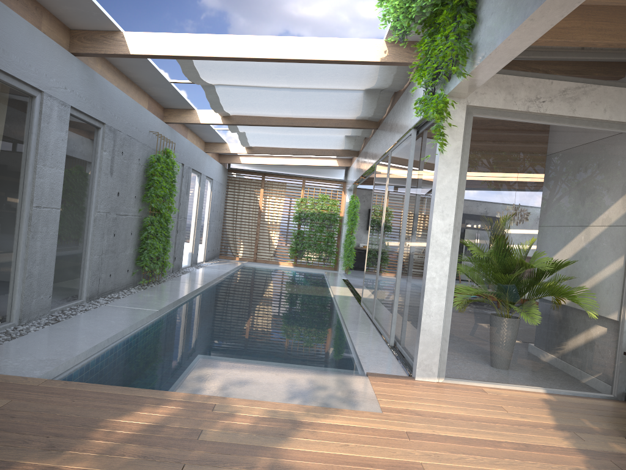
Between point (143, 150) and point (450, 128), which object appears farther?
point (143, 150)

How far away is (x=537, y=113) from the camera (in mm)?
5167

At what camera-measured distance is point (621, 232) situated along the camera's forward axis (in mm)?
5232

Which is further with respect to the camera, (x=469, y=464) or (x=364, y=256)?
(x=364, y=256)

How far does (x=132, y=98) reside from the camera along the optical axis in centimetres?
873

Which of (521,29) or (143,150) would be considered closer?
(521,29)

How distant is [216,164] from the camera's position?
643 inches

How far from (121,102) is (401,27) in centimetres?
456

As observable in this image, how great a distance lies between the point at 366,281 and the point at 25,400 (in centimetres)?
699

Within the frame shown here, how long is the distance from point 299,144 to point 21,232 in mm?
8920

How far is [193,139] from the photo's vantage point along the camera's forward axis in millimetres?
13348

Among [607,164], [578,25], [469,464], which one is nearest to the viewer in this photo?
[469,464]

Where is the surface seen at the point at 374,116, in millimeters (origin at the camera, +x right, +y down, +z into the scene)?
(1126, -2168, 9938)

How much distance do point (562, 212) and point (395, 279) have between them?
231cm

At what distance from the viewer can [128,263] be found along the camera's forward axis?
908cm

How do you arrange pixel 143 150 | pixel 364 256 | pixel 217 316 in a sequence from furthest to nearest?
1. pixel 364 256
2. pixel 143 150
3. pixel 217 316

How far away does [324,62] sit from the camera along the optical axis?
6.49 m

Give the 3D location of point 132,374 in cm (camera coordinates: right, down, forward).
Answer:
(-157, 121, 471)

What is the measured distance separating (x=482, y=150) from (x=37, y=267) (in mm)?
4868

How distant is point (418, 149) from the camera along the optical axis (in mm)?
6729

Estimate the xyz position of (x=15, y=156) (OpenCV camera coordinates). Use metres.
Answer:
(-2.98, -0.78, 5.44)

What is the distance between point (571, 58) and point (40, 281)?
602 cm

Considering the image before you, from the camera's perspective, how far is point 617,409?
4.90 metres
